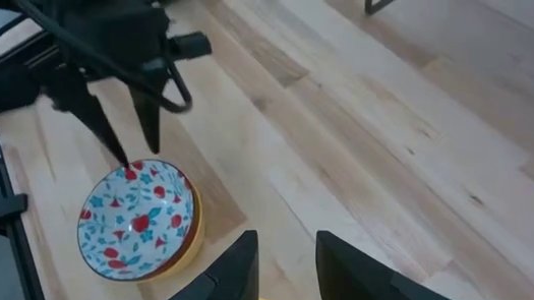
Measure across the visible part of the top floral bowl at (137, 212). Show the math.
True span ~ 12.0 cm
Opposite edges: (90, 265), (183, 172)
Span in the image = sqrt((183 - 90)**2 + (265 - 172)**2) = 132 px
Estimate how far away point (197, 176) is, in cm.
38.6
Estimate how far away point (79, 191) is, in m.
0.410
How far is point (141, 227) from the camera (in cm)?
35.7
